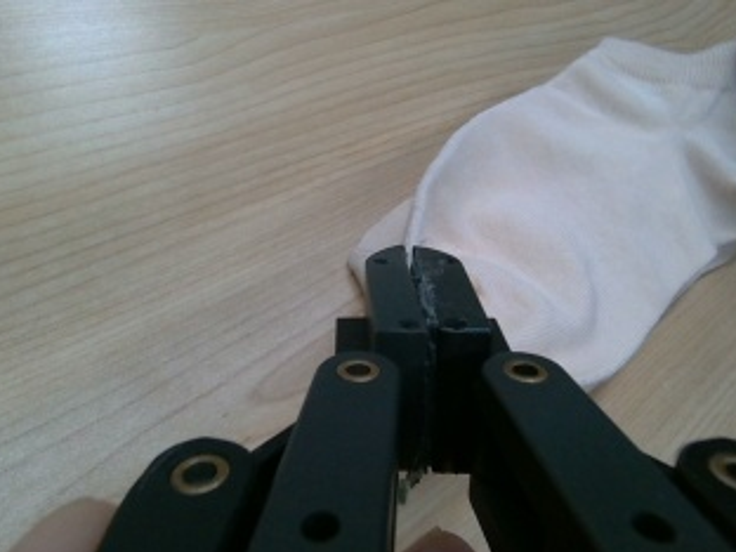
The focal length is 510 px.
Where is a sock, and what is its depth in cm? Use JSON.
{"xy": [595, 192], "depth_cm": 18.4}
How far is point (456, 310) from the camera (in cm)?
8.8
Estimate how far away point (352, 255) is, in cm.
15.7
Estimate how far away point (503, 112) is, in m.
0.183
